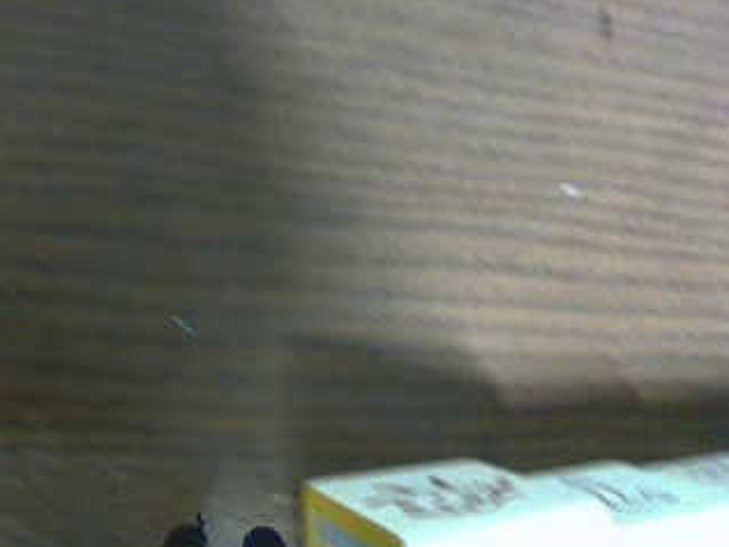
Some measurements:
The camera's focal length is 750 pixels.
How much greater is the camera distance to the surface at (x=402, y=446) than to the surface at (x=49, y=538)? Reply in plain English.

Along the optical axis, the surface at (x=402, y=446) is offset behind the surface at (x=49, y=538) by 2.8 centimetres.

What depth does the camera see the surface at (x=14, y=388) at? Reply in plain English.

Looking through the camera, the surface at (x=14, y=388) is about 9.5 centimetres away.

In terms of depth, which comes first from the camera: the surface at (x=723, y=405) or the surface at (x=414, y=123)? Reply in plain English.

The nearer to the camera, of the surface at (x=723, y=405) and the surface at (x=414, y=123), is the surface at (x=414, y=123).

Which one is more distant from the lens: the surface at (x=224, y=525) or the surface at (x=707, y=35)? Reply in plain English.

Comparing the surface at (x=707, y=35) and the surface at (x=224, y=525), the more distant object is the surface at (x=707, y=35).

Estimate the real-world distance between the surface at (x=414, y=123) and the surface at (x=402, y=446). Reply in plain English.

The vector from the surface at (x=414, y=123) to the surface at (x=402, y=446) has a length of 5.3 centimetres.

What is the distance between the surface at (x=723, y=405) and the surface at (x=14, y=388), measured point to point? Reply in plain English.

As the crow flies, the surface at (x=723, y=405) to the surface at (x=14, y=388) is 13.2 centimetres.

